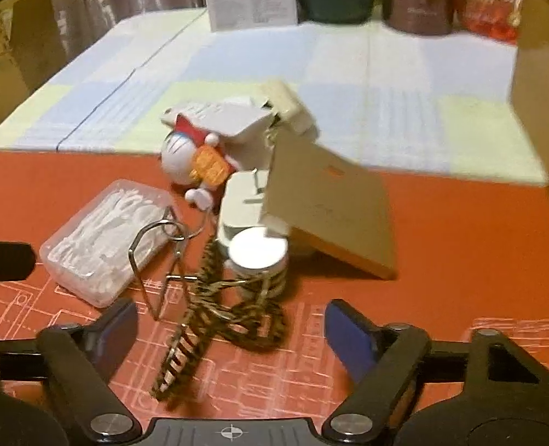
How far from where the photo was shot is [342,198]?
0.254 m

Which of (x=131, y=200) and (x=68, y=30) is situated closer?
(x=131, y=200)

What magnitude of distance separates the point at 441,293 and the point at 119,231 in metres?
0.200

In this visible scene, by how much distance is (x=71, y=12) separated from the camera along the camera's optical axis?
1.464 meters

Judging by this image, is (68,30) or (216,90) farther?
(68,30)

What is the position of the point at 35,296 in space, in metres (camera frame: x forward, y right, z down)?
(0.237, -0.157, 0.051)

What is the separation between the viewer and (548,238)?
247 millimetres

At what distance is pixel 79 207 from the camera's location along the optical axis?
0.304 meters

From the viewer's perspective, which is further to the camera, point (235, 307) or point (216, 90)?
point (216, 90)

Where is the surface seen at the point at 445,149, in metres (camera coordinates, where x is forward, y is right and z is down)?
(0.324, 0.146, -0.061)

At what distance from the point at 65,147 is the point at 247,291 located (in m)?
0.270

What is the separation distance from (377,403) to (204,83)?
428mm

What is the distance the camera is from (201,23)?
601mm

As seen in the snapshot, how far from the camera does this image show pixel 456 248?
9.83 inches

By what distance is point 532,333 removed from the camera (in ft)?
0.649

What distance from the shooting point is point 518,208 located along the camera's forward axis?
0.271 meters

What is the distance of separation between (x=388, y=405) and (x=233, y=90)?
397mm
